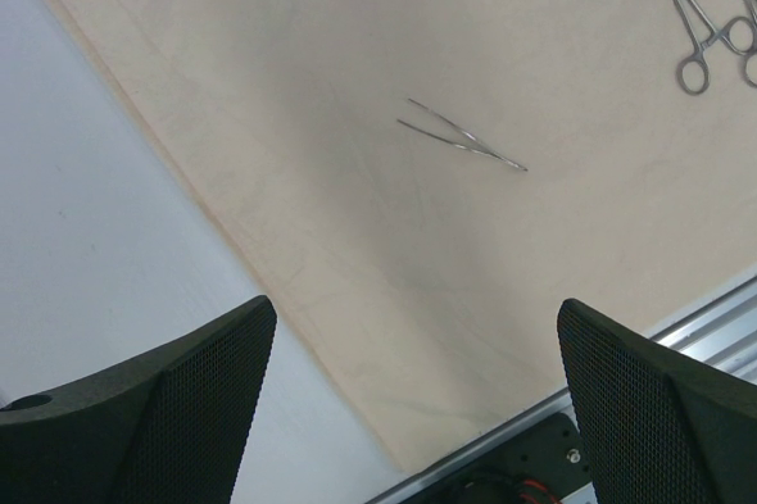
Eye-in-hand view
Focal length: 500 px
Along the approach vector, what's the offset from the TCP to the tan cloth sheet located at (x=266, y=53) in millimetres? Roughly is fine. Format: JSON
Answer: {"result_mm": 235}
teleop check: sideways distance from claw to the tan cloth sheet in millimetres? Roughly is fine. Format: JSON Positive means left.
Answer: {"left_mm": 104}
